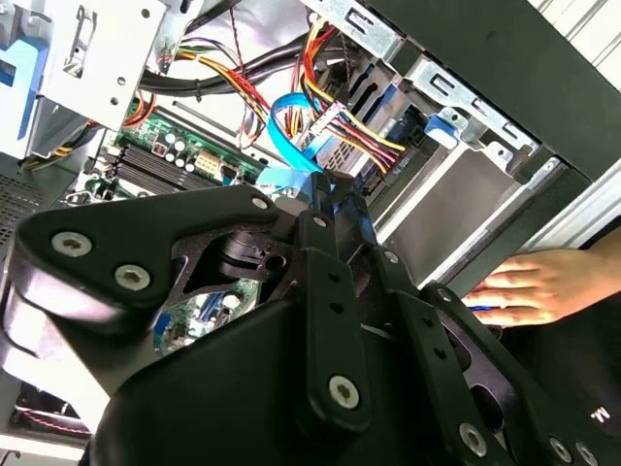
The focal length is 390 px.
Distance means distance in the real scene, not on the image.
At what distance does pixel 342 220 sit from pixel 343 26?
79mm

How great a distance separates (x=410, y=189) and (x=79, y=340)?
0.189m

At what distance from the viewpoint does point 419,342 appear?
8.6cm

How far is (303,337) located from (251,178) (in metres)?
0.295

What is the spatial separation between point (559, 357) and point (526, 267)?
0.689 feet

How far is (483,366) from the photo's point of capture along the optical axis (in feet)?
0.333

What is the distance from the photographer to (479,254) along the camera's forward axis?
225 millimetres

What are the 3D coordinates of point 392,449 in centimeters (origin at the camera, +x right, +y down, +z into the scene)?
(1.5, 3.9, 6.7)

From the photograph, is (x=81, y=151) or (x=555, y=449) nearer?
(x=555, y=449)

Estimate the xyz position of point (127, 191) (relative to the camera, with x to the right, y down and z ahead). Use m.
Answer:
(-0.170, -0.037, 0.357)

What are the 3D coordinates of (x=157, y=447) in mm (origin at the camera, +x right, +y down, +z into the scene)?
(-21, 29, 51)

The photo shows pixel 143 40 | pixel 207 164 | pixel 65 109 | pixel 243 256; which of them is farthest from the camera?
pixel 207 164

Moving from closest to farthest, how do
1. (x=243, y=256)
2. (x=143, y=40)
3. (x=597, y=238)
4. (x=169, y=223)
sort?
(x=169, y=223)
(x=243, y=256)
(x=143, y=40)
(x=597, y=238)

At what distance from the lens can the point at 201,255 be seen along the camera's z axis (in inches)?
4.13

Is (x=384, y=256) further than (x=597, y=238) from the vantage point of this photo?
No

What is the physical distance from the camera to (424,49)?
0.522 feet

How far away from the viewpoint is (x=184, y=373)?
6.3cm

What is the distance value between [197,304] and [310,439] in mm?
411

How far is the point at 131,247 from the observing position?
0.075 meters

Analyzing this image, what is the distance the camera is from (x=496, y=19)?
0.501ft

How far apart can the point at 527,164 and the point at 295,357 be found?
180mm

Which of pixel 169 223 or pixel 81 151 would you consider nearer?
pixel 169 223

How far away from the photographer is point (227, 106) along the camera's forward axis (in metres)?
0.328
